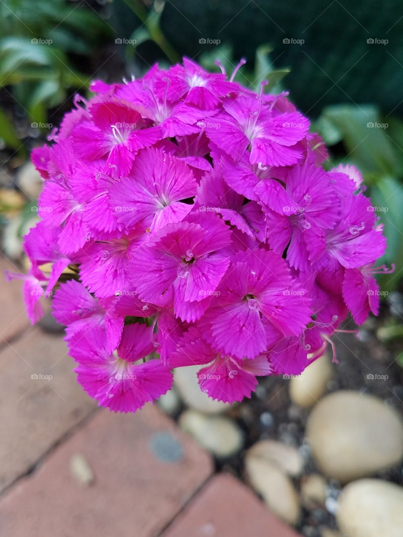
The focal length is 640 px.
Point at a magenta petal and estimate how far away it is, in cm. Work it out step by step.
Pixel: (226, 381)
Edge pixels: (197, 374), (255, 387)
Apparent size = √((255 − 197)² + (387 − 374)²) = 59 px
Real size ≈ 1.5 cm
Depth = focal length × real size ÷ apparent size = 640 × 1.5 ÷ 59 = 16.3 cm
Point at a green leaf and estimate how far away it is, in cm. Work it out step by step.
Pixel: (267, 70)
Edge pixels: (262, 44), (272, 92)
Apparent size = √((272 − 262)² + (92 − 44)²) = 49 px
Real size ≈ 1.8 cm
Depth = focal length × real size ÷ apparent size = 640 × 1.8 ÷ 49 = 23.5 cm
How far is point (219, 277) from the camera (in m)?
0.147
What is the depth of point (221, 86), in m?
0.170
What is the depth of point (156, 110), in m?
0.165
